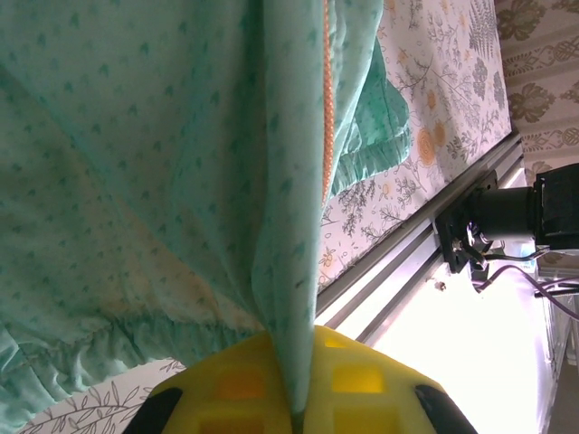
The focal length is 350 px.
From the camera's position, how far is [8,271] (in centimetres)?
10.8

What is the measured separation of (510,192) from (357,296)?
0.825 feet

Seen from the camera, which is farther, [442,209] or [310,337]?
[442,209]

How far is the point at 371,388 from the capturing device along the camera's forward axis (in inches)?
2.70

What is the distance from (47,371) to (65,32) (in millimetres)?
108

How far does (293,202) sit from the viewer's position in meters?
0.07

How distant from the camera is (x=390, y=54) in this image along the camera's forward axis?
317 millimetres

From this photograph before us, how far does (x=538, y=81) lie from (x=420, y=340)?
530 mm

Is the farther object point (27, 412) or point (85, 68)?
point (27, 412)

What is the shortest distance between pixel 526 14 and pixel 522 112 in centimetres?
15.7

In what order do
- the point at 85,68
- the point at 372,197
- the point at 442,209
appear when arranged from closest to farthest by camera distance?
the point at 85,68 < the point at 372,197 < the point at 442,209

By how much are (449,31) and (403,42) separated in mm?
129

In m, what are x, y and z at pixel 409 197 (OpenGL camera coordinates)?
(0.110, 0.019, -0.331)

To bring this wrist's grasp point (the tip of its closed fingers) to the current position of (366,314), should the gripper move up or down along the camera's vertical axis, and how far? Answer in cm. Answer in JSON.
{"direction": "down", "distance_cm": 4.2}

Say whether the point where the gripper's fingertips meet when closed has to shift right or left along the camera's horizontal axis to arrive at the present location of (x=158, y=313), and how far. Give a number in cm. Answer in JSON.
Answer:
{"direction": "left", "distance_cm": 5.2}

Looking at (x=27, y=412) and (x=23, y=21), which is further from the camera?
(x=27, y=412)

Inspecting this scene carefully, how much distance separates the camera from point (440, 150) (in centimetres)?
38.6

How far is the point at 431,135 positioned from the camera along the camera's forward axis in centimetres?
37.2

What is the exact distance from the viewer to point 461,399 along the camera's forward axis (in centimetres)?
40.3

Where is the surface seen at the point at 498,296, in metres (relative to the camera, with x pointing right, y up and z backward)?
(0.304, -0.116, -0.514)

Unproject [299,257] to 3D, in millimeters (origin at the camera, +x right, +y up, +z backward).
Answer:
(1, -8, -68)

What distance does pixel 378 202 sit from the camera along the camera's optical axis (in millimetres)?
293

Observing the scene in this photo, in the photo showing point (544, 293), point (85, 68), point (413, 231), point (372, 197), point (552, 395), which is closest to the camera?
point (85, 68)

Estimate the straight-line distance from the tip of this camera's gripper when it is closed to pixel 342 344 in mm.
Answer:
18

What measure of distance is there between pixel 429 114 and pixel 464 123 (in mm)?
105

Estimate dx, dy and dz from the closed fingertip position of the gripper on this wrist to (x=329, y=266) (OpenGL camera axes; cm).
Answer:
(2.4, 0.0, -15.2)

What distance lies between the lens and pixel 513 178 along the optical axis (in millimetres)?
600
